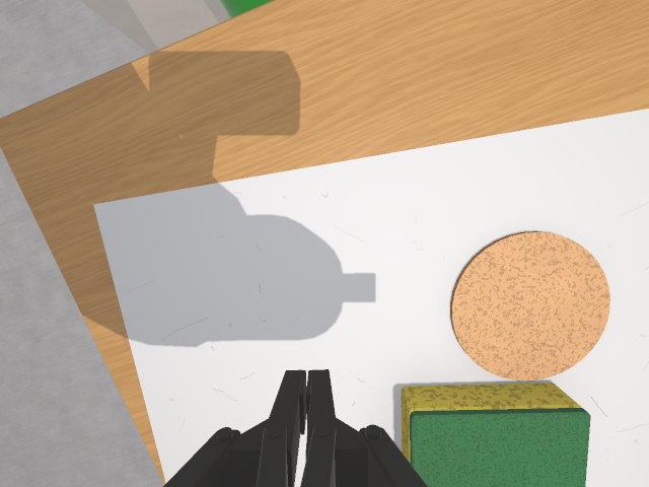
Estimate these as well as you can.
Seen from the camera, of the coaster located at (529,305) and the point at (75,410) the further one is the point at (75,410).
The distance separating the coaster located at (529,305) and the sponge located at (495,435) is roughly 0.083 m.
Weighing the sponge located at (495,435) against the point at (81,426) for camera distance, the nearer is the sponge located at (495,435).
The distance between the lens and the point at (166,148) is 0.211 m.
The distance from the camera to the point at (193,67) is 0.203 m.
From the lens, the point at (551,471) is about 0.197 m away.
